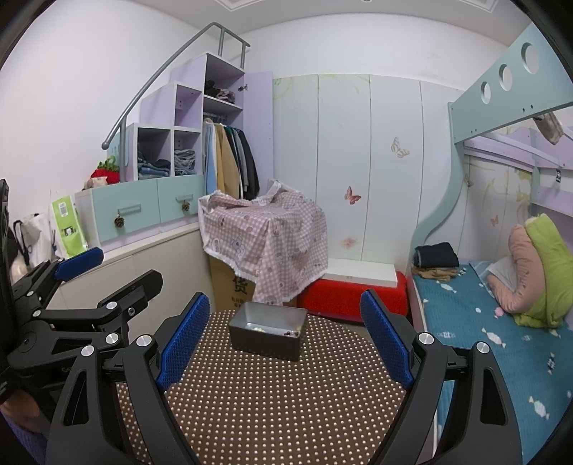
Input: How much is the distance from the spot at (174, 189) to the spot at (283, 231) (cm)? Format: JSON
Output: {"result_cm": 65.5}
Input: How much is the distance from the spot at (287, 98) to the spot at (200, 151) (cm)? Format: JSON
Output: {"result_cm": 83.6}
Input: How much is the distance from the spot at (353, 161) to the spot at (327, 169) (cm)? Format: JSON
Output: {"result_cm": 20.4}
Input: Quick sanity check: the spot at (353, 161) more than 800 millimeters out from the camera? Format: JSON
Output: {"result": true}
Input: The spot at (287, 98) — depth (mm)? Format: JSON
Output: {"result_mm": 1524}
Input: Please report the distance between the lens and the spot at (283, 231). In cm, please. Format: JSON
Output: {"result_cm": 113.6}
